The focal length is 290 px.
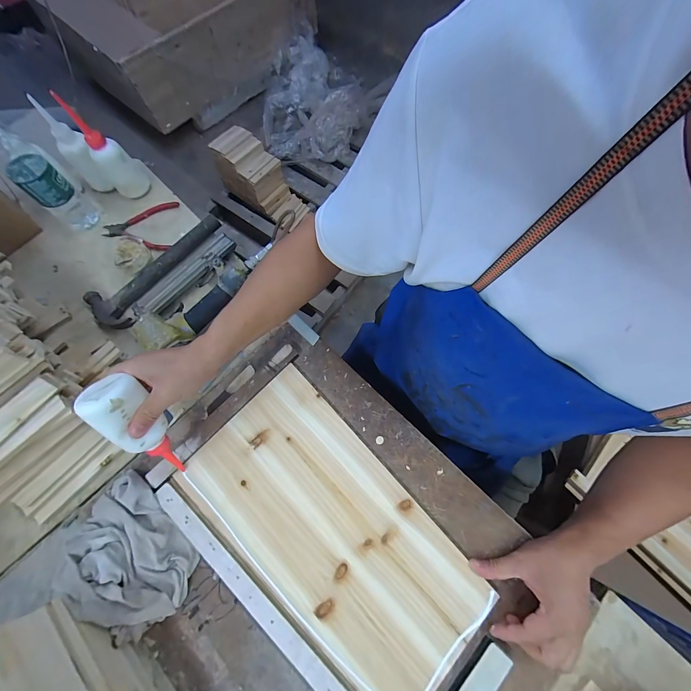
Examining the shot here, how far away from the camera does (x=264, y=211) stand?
1281mm

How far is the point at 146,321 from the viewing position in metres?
0.470

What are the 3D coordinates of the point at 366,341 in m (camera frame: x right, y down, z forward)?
(0.044, -0.009, 0.607)

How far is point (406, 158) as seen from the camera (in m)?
0.240

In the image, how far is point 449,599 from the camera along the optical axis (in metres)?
0.386

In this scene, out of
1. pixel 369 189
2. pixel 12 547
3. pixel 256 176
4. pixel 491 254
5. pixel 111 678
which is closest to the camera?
pixel 491 254

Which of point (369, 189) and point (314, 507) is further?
point (314, 507)

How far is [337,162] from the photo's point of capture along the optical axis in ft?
4.617

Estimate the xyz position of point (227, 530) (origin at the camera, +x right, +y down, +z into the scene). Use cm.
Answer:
(-16.3, 25.8, 41.0)

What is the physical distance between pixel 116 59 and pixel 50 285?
132.8 centimetres

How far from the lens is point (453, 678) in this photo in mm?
361

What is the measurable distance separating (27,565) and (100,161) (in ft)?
2.184

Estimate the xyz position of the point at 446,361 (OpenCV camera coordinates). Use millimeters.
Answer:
(124, 20, 362)

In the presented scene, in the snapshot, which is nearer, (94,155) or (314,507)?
(314,507)

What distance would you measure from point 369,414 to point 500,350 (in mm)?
239

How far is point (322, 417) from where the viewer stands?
1.513 ft

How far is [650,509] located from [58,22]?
2305 millimetres

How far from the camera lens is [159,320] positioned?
18.31 inches

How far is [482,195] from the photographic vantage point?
211 mm

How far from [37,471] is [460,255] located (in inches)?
24.07

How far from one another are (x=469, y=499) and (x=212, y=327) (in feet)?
1.414

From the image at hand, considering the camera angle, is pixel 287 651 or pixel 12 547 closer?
pixel 287 651

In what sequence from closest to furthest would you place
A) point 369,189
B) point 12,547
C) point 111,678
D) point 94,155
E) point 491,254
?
1. point 491,254
2. point 369,189
3. point 111,678
4. point 12,547
5. point 94,155
